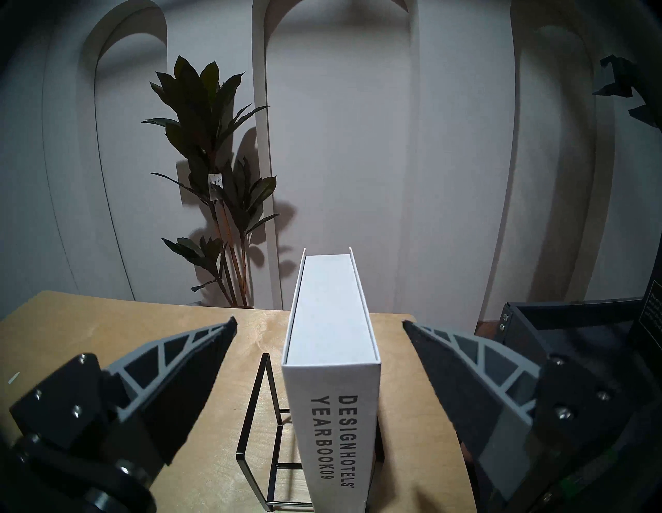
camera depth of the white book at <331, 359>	115 mm
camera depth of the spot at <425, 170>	1213 mm
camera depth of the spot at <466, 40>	970 mm
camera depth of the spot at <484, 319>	1682 mm
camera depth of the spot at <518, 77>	1139 mm
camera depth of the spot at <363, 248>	1596 mm
